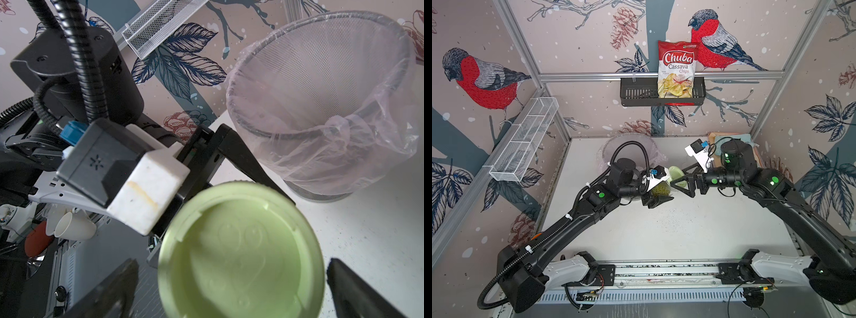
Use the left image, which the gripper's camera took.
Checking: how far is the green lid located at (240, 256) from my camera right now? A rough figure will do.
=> 0.10 m.
